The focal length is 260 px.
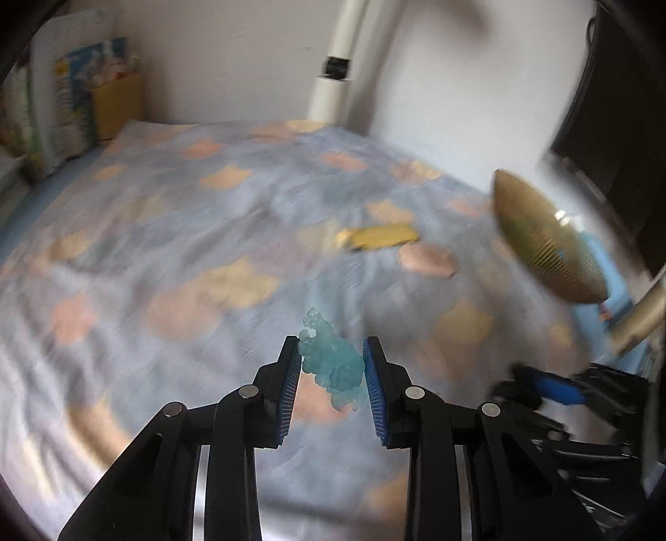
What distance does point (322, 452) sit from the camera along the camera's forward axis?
118 millimetres

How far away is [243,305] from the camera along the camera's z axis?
0.17 metres

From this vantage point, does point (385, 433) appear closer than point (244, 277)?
Yes

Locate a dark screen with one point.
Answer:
(616, 137)

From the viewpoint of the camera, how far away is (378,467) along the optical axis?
0.12m

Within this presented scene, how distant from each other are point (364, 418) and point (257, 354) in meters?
0.08

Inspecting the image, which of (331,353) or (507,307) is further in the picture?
(507,307)

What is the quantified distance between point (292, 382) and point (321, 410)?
0.06 m

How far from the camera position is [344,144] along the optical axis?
300 millimetres

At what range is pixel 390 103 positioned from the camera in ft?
1.07

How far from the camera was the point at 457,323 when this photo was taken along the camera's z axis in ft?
0.64

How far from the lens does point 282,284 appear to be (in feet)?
0.60

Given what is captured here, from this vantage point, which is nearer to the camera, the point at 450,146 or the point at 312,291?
the point at 312,291

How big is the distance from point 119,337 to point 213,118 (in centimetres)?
39.9

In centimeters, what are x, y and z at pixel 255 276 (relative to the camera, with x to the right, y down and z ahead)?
(-5.4, -0.1, 18.3)

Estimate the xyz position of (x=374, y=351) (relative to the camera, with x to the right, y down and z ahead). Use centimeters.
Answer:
(1.8, 3.0, 9.9)

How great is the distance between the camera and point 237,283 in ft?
0.57

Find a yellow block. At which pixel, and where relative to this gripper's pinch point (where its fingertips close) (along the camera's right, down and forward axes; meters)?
[381,236], offset (0.047, -0.073, 0.098)

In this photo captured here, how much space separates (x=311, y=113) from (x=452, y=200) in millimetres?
233

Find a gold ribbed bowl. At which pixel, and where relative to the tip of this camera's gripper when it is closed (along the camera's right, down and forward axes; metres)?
(541, 241), offset (0.231, -0.074, 0.075)
